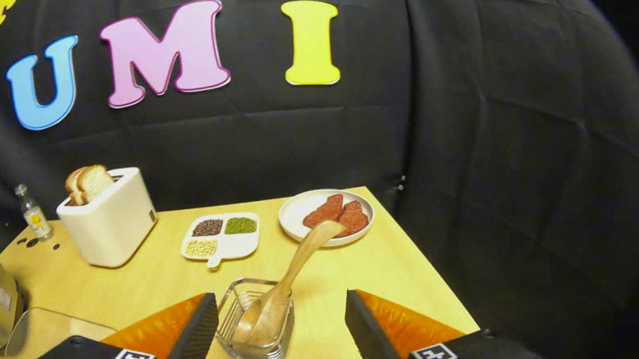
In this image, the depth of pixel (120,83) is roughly 492 mm.
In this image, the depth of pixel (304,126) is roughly 733 mm.
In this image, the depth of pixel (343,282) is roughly 372 mm.
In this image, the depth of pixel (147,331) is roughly 77 mm.
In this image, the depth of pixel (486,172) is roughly 649 mm.
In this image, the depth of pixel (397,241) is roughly 456 mm.
